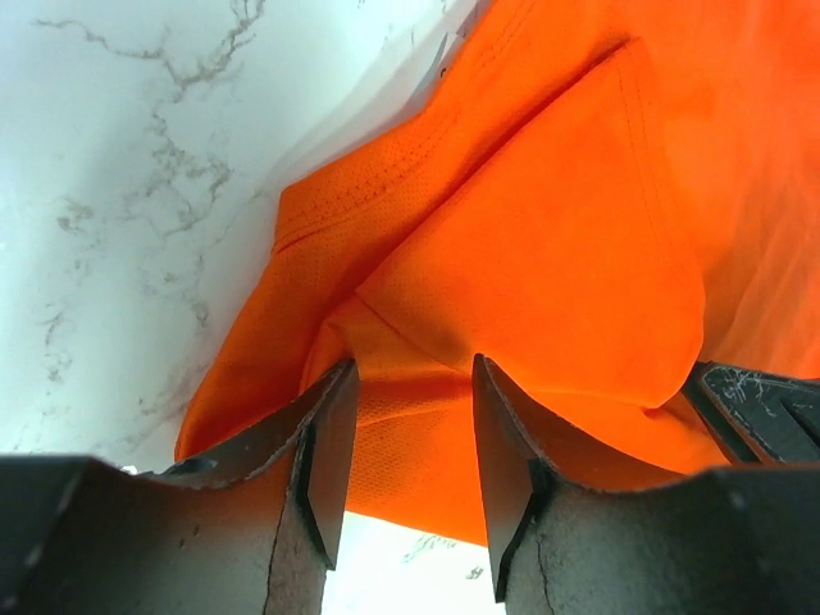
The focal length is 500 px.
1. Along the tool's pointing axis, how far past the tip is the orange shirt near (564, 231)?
2.3 in
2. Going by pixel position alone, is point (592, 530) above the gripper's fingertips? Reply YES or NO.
NO
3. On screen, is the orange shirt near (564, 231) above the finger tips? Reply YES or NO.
YES
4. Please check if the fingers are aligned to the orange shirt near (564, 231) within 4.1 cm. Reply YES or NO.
NO
